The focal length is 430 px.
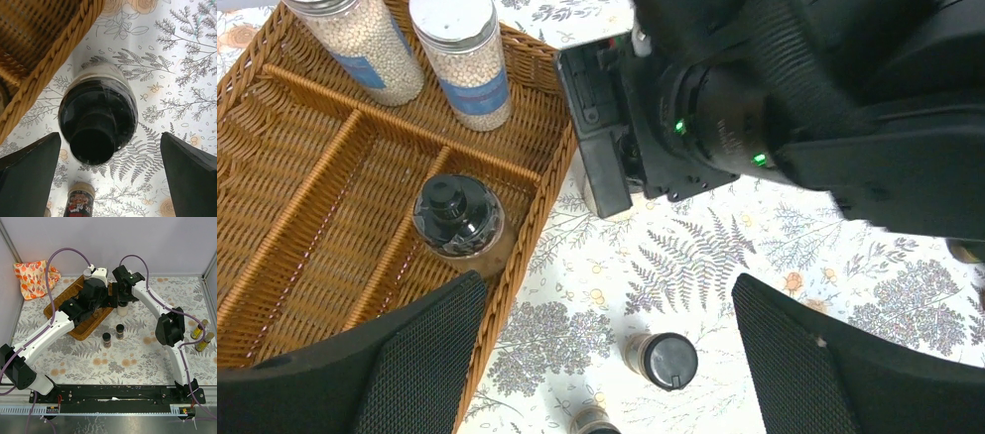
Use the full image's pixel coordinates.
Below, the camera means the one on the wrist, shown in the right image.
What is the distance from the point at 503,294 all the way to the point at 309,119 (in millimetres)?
270

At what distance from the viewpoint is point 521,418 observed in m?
0.382

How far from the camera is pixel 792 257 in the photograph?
0.453 meters

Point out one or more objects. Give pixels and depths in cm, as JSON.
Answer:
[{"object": "wicker tray", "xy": [312, 182], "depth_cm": 35.6}, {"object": "black-capped bottle", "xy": [456, 217], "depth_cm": 29.3}]

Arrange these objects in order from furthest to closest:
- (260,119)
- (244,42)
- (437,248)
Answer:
(244,42) > (260,119) > (437,248)

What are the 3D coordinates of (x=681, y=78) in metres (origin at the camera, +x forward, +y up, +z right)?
(0.200, 0.065, 0.038)

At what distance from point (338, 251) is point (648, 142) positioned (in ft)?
1.040

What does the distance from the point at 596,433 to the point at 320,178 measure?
0.999 feet

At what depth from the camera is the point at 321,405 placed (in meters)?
0.066

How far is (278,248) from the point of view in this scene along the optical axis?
0.351 metres

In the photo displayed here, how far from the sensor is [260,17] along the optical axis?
0.455 meters

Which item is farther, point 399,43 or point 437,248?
point 399,43

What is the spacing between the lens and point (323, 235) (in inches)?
15.53

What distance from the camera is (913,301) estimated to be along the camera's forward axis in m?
0.456

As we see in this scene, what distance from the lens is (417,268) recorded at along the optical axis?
397 mm

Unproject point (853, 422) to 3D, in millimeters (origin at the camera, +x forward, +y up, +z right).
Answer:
(74, -37, 46)

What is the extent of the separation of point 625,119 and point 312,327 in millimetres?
336

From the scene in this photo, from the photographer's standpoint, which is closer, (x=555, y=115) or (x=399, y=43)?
(x=399, y=43)
